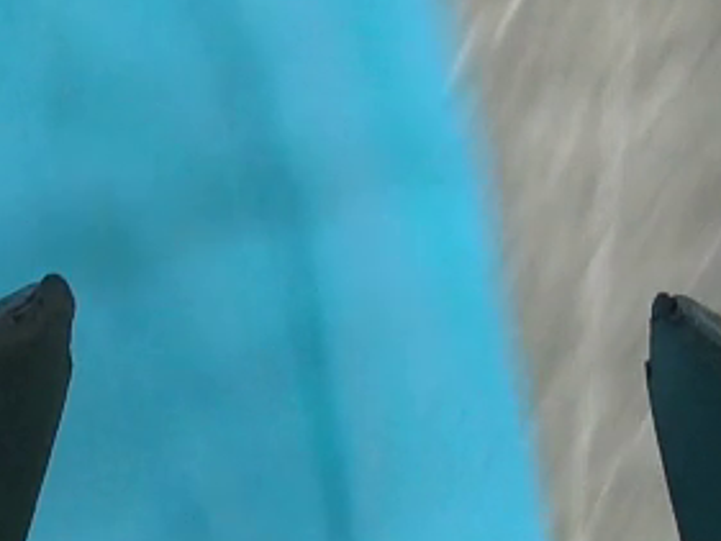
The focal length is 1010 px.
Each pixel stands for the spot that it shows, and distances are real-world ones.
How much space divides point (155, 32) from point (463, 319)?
151 millimetres

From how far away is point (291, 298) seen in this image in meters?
0.334

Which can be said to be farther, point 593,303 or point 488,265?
point 593,303

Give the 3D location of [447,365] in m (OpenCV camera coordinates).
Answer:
(0.032, 0.034, 0.368)

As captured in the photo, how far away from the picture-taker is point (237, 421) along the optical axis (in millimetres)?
323

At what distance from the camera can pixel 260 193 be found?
1.081 feet

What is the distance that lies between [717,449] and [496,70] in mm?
286

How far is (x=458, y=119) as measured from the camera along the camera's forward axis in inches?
14.72

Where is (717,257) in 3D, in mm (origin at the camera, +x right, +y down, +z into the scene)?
(163, -6, 452)

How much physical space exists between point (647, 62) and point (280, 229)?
19.8 centimetres

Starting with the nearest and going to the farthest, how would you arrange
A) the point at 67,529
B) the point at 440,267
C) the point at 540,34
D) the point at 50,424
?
1. the point at 50,424
2. the point at 67,529
3. the point at 440,267
4. the point at 540,34

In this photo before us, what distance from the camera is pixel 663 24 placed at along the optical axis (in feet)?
1.438

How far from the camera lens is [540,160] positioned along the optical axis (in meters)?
0.397

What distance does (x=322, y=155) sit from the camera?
1.123 ft

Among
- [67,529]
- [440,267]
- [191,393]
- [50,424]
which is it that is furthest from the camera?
[440,267]

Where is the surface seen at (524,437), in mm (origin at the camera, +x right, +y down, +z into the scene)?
(63, 63, 388)

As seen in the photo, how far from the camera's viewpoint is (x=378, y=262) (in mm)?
353

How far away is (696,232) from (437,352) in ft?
0.506

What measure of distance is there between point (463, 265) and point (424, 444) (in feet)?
0.219

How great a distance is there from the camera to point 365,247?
0.351 meters

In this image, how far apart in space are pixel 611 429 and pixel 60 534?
0.732 ft

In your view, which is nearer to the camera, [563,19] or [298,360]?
[298,360]

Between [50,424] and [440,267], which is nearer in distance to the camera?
[50,424]
